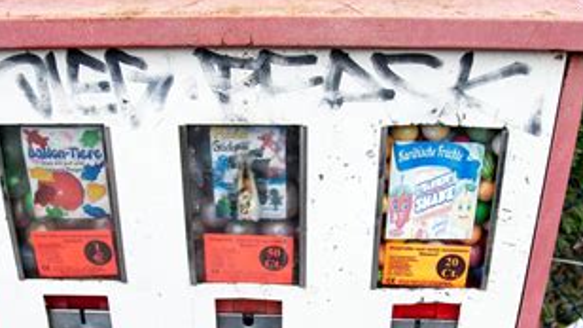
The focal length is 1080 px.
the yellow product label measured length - 75 mm
